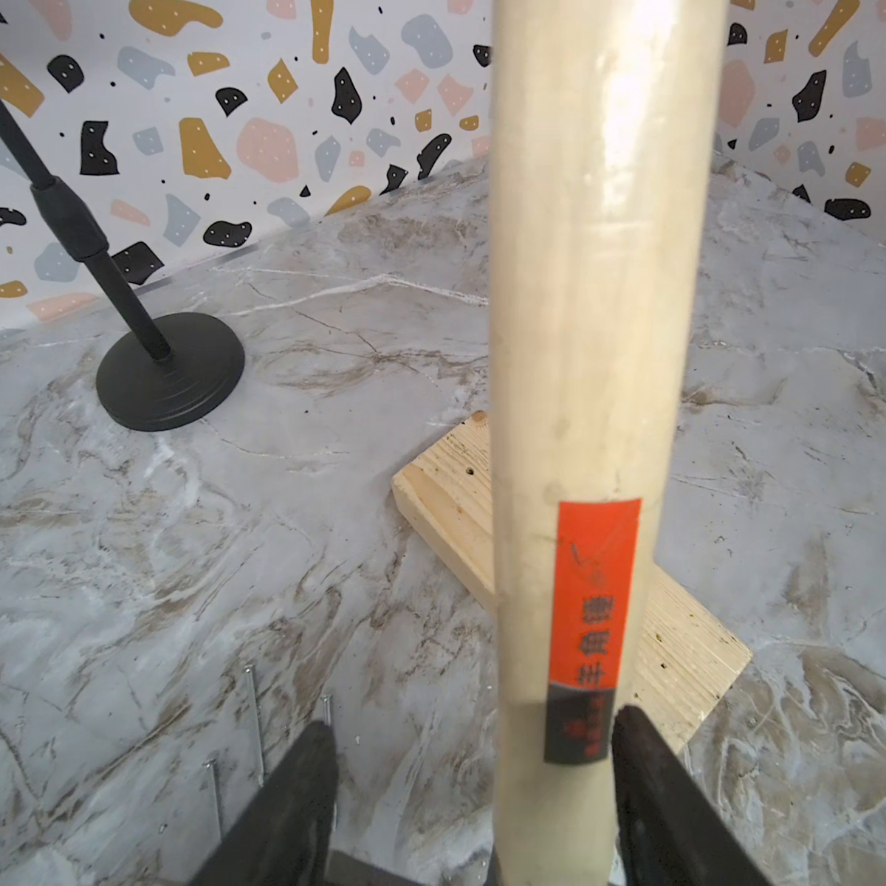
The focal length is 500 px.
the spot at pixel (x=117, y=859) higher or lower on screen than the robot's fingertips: Lower
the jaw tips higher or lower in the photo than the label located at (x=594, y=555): Lower
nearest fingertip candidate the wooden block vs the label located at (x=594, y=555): The label
